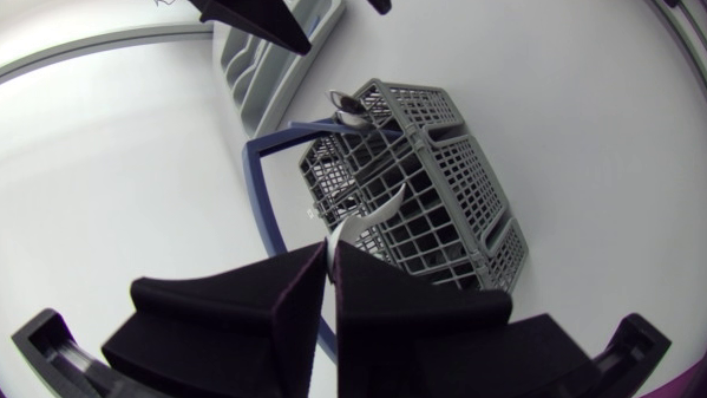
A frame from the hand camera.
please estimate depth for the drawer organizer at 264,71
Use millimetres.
~445 mm
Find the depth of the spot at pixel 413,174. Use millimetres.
~190 mm
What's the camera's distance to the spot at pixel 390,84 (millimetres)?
~201 mm
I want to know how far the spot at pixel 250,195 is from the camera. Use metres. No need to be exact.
~0.18 m
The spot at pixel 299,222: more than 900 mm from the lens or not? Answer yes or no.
no
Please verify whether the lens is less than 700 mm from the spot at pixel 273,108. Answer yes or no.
yes
